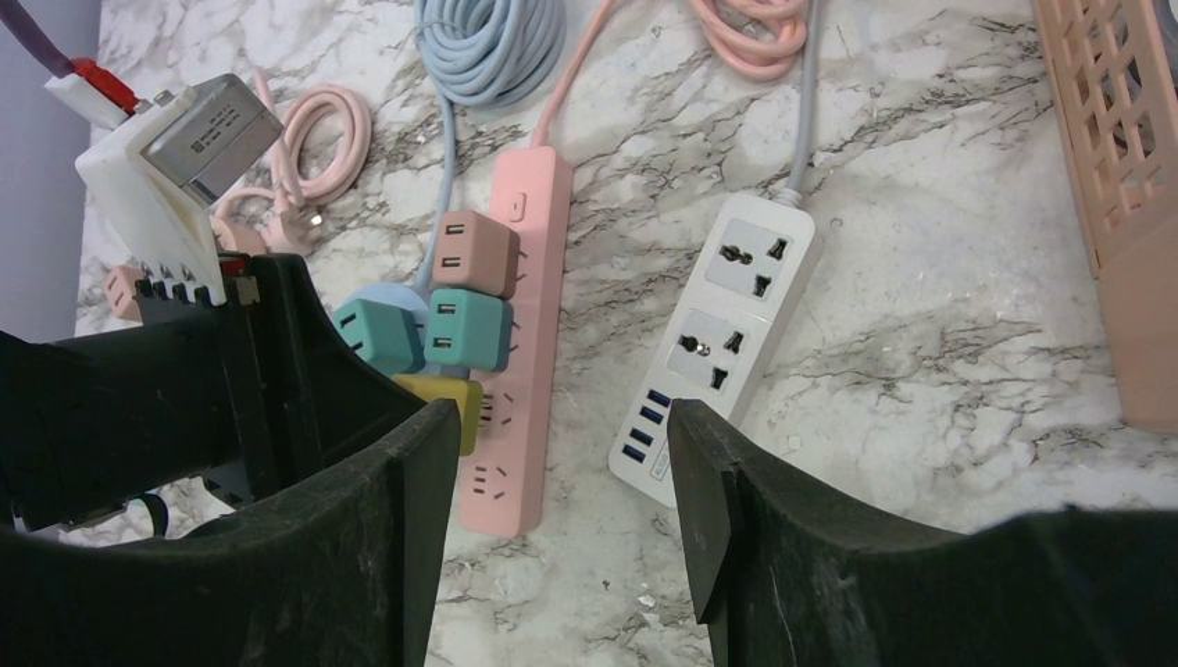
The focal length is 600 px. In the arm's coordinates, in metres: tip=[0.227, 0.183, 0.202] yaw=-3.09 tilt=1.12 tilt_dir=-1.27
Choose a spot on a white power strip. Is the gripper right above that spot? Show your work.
White power strip: at (763, 249)
Going straight down, the gripper lands at: (743, 431)
Offset right in the image: about 0.021 m
Offset up in the image: about 0.086 m
Image right, in the arm's axes = (cos(yaw), sin(yaw)) = (cos(-3.09), sin(-3.09)) = (-0.999, -0.052)
Image up, in the arm's axes = (-sin(yaw), cos(yaw)) = (0.052, -0.999)
Move = offset right * image right + offset up * image up = 0.021 * (-0.999, -0.052) + 0.086 * (0.052, -0.999) = (-0.017, -0.087) m
Target = tip + move = (0.227, 0.183) + (-0.017, -0.087) = (0.210, 0.096) m
Distance to move = sqrt((-0.017)^2 + (-0.087)^2) = 0.089 m
Lined up (within 0.02 m)? 0.089 >= 0.02, so no
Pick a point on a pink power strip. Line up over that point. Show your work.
Pink power strip: at (500, 499)
Going straight down, the gripper lands at: (743, 431)
Offset right in the image: about -0.133 m
Offset up in the image: about -0.036 m
Image right, in the arm's axes = (cos(yaw), sin(yaw)) = (cos(-3.09), sin(-3.09)) = (-0.999, -0.052)
Image up, in the arm's axes = (-sin(yaw), cos(yaw)) = (0.052, -0.999)
Move = offset right * image right + offset up * image up = -0.133 * (-0.999, -0.052) + (-0.036) * (0.052, -0.999) = (0.131, 0.043) m
Target = tip + move = (0.227, 0.183) + (0.131, 0.043) = (0.358, 0.226) m
Distance to move = sqrt(0.131^2 + 0.043^2) = 0.138 m
Lined up to begin with (within 0.02 m)? 0.138 >= 0.02, so no
